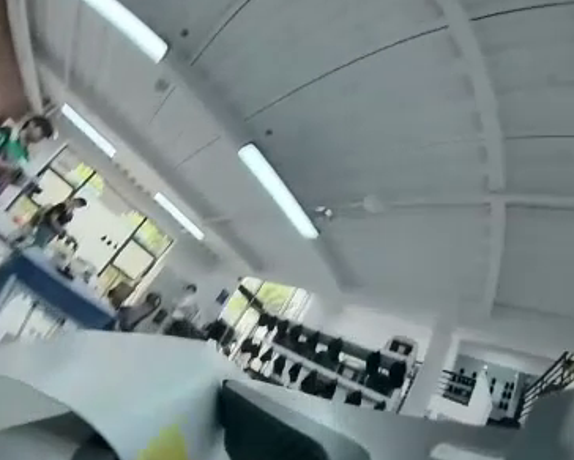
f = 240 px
The spot at pixel (142, 144): how much farther than the spot at pixel (185, 134)?
=> 1.4 feet
Estimate the camera's range to the spot at pixel (387, 304).
=> 10.3 feet
If I'm looking through this camera, how far away is the spot at pixel (104, 100)?
=> 8.7 feet
Nearer to camera: the spot at pixel (155, 126), or the spot at pixel (327, 155)?
=> The spot at pixel (327, 155)
Report the depth value at the spot at pixel (377, 87).
=> 5.1 feet
